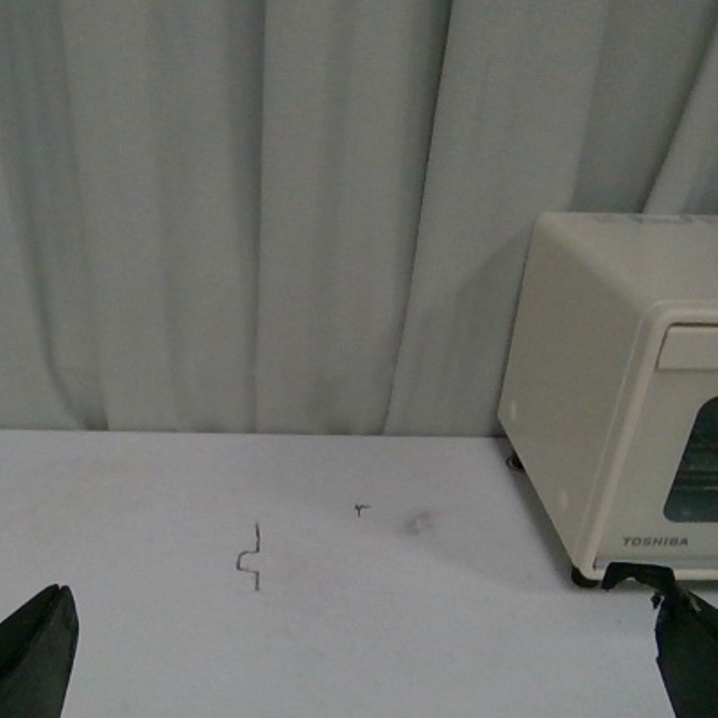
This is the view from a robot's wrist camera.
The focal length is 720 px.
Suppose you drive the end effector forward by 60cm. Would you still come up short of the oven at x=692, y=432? no
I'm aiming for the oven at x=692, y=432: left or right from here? right
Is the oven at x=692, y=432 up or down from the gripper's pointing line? down
